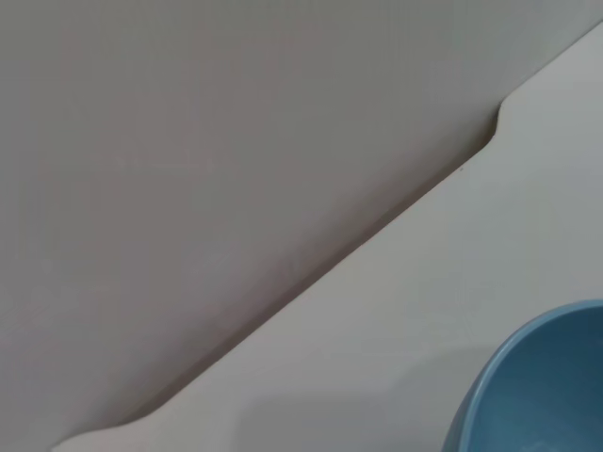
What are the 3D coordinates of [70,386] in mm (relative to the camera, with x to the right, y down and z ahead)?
(-125, 88, 321)

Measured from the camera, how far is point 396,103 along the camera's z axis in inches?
14.65

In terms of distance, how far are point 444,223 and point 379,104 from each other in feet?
0.315

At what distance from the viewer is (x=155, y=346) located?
0.349 m

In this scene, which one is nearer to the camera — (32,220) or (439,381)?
(32,220)

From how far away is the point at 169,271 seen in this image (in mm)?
322

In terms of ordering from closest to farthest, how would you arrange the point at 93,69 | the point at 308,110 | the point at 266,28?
the point at 93,69, the point at 266,28, the point at 308,110

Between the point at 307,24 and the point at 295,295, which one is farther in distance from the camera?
the point at 295,295

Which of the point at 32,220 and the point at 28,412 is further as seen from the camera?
the point at 28,412

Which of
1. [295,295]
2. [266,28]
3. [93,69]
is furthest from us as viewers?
[295,295]

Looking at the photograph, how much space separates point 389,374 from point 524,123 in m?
0.232

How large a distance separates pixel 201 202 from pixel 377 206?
16.1 centimetres

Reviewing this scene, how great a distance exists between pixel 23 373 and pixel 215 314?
4.57 inches

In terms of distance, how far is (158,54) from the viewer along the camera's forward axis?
24.5 cm

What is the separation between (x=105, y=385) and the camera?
33.9 centimetres

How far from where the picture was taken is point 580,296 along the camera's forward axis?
0.344 metres

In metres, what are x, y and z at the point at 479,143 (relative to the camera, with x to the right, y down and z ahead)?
(0.151, -0.070, 0.476)

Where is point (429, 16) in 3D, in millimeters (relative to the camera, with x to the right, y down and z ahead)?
(80, -127, 346)

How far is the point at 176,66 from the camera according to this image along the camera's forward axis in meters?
0.254

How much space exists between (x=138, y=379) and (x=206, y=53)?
20.4 cm

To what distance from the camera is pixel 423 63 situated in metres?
0.368

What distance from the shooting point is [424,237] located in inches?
15.42

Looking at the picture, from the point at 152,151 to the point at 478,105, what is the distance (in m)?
0.276
